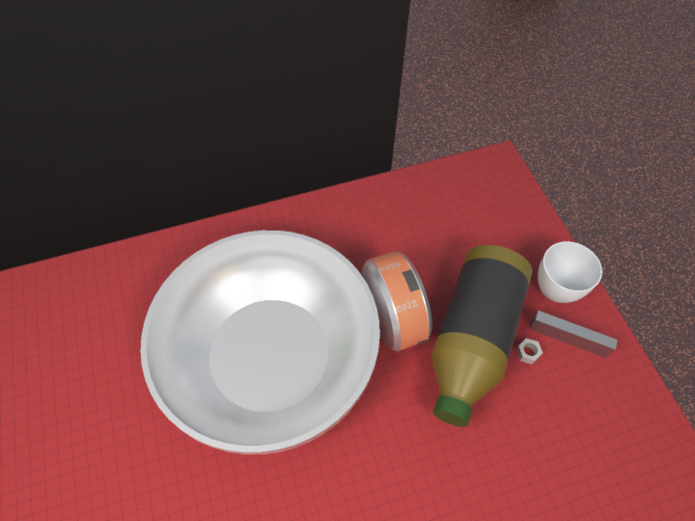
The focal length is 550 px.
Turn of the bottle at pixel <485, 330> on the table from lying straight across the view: 68°
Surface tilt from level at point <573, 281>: 1°
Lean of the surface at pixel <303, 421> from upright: 52°
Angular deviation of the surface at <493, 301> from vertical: 85°
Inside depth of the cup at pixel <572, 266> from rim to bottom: 0.034 metres
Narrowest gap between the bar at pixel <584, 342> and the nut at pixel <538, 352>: 0.015 metres
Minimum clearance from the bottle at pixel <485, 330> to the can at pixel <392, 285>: 0.007 metres
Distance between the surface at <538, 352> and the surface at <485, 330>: 0.080 metres
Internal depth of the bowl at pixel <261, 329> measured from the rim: 0.055 metres
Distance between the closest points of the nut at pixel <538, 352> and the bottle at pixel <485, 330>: 0.014 metres
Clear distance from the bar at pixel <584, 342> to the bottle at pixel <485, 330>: 0.017 metres
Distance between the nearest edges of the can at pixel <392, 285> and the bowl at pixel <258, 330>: 0.003 metres
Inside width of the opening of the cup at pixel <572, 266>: 0.052 metres
